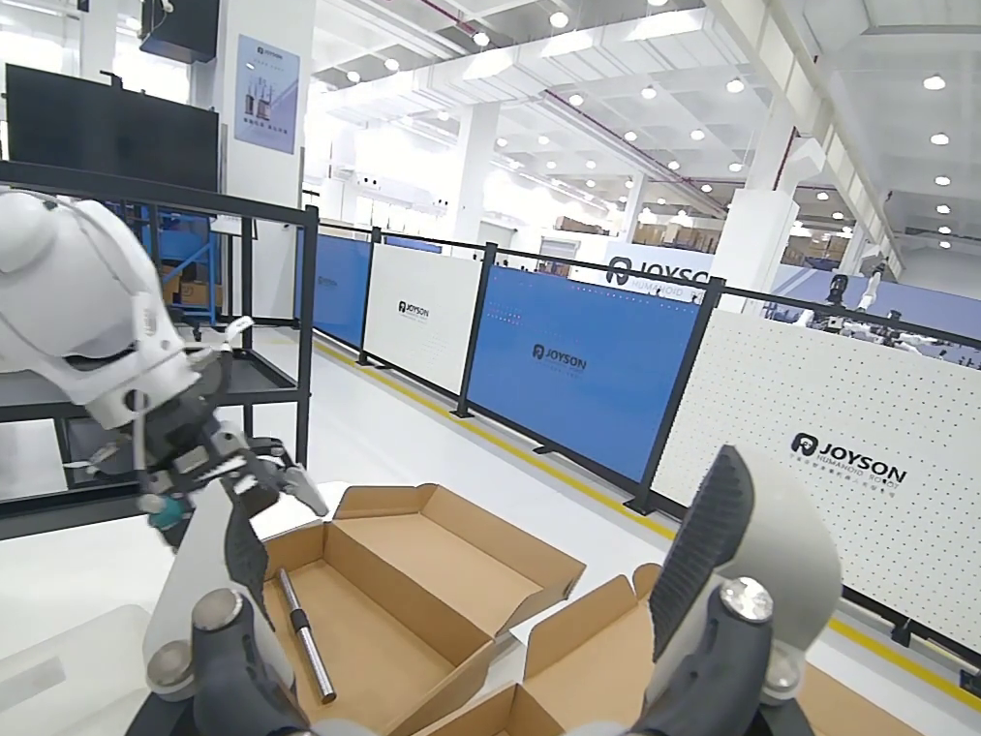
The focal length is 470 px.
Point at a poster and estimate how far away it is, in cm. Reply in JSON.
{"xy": [268, 74], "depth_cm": 250.6}
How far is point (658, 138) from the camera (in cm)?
526.7
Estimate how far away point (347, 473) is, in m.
1.96
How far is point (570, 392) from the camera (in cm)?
232.3
